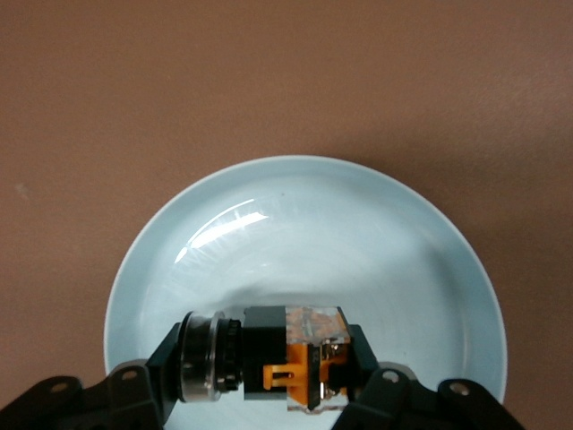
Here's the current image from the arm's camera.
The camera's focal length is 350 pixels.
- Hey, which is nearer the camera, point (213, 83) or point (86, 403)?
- Point (86, 403).
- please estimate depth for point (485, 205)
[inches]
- 6.7 inches.
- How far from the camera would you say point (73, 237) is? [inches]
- 7.5 inches.
